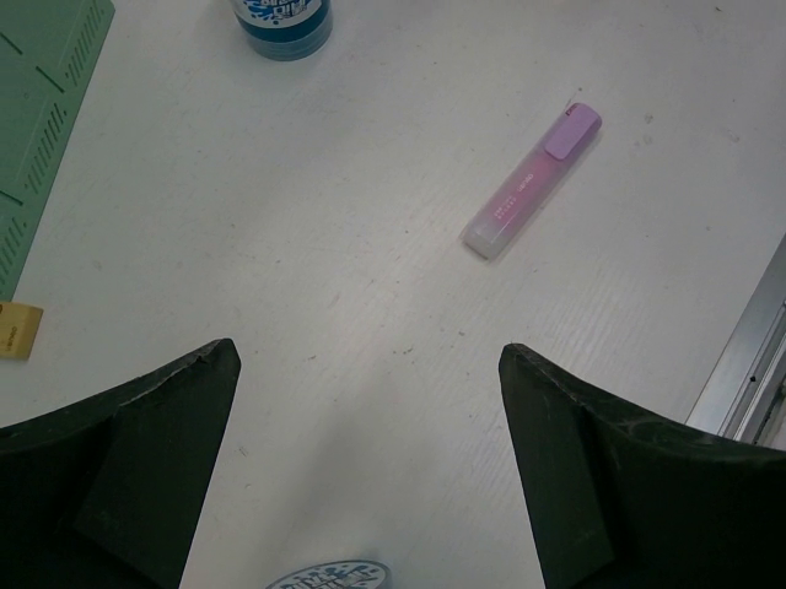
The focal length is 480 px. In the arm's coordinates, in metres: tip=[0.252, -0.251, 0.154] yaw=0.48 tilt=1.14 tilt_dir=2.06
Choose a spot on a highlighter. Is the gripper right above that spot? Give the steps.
Highlighter: pixel (506, 214)
Going straight down, the gripper lands at: (381, 387)
Error right in the image ≈ 0.075 m
Error up in the image ≈ 0.103 m
Image right, in the arm's axes = (cos(yaw), sin(yaw)) = (cos(0.48), sin(0.48)) = (0.887, 0.462)
Image up, in the arm's axes = (-sin(yaw), cos(yaw)) = (-0.462, 0.887)
Move = error right * image right + error up * image up = 0.075 * (0.887, 0.462) + 0.103 * (-0.462, 0.887) = (0.019, 0.126) m
Target = tip + move = (0.252, -0.251) + (0.019, 0.126) = (0.271, -0.125) m
Length of the move = sqrt(0.019^2 + 0.126^2) = 0.127 m
Lined up (within 0.02 m)? 0.127 >= 0.02, so no
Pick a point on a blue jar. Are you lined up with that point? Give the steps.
Blue jar: pixel (285, 30)
Going straight down, the gripper lands at: (381, 387)
Error right in the image ≈ -0.062 m
Error up in the image ≈ 0.219 m
Image right, in the arm's axes = (cos(yaw), sin(yaw)) = (cos(0.48), sin(0.48)) = (0.887, 0.462)
Image up, in the arm's axes = (-sin(yaw), cos(yaw)) = (-0.462, 0.887)
Move = error right * image right + error up * image up = -0.062 * (0.887, 0.462) + 0.219 * (-0.462, 0.887) = (-0.156, 0.166) m
Target = tip + move = (0.252, -0.251) + (-0.156, 0.166) = (0.096, -0.085) m
Length of the move = sqrt((-0.156)^2 + 0.166^2) = 0.228 m
Lined up (within 0.02 m)? 0.228 >= 0.02, so no
